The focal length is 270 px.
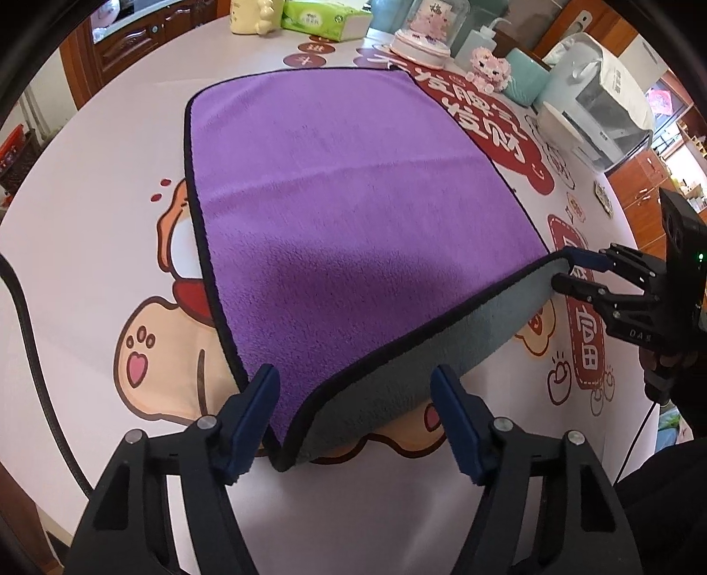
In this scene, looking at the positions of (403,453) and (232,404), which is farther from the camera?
(403,453)

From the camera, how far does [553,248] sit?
23.6cm

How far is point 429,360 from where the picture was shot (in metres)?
0.140

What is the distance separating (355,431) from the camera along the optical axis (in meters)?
0.124

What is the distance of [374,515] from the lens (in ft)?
0.392

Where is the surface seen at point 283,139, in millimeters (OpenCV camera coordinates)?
(-53, -125, 181)

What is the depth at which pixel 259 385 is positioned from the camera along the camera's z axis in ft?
0.305

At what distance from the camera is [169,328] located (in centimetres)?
12.6

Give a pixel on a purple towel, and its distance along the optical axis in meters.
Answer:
(345, 186), 0.179 meters

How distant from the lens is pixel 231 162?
0.535 feet

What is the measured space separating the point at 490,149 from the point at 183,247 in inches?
13.25

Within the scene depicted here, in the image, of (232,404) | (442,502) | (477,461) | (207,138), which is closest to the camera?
(477,461)

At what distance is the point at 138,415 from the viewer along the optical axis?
0.105 m

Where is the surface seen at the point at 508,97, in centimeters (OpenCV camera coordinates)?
(34.6, -44.5, 39.7)

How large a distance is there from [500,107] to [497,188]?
295 millimetres

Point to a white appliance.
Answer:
(592, 102)

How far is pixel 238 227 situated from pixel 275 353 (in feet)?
0.257

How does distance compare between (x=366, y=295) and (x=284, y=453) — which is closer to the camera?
(x=284, y=453)

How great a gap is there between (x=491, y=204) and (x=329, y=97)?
0.188 meters
